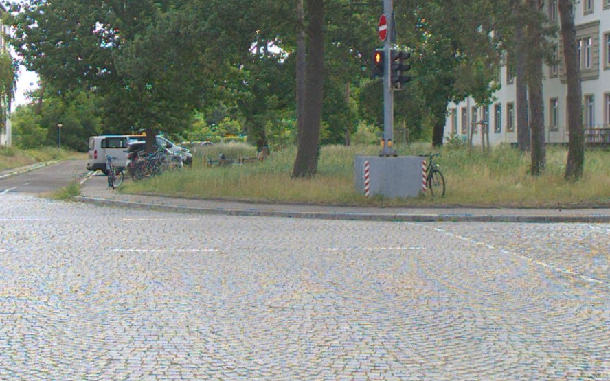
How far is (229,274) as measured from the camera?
42.4 ft

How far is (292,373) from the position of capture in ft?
24.5

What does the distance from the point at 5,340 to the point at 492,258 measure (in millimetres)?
8071

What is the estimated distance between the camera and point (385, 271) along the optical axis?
44.2 feet

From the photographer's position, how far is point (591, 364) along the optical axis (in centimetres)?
801

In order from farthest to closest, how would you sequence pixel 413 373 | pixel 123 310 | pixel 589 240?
1. pixel 589 240
2. pixel 123 310
3. pixel 413 373

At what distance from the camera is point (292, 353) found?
8163 mm

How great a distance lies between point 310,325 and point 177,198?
19.8m

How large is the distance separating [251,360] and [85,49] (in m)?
38.2

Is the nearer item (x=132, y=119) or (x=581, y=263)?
(x=581, y=263)

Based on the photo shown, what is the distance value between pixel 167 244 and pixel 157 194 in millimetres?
13413

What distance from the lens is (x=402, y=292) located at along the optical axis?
1169 cm

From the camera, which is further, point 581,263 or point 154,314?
point 581,263

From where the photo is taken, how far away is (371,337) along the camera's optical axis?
8.85m

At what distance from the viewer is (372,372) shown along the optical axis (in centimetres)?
755

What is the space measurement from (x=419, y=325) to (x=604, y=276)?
4508 millimetres

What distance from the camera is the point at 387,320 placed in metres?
9.76

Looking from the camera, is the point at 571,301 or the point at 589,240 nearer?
the point at 571,301

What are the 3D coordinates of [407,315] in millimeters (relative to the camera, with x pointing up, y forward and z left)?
(-1059, 10078, -897)

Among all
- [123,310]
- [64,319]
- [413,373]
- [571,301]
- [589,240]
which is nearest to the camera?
[413,373]

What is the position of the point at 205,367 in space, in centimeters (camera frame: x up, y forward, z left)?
(-116, 763, 69)

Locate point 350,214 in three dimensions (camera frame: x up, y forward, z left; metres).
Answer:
(-0.48, 23.87, -0.95)

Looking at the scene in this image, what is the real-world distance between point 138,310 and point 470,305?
318cm
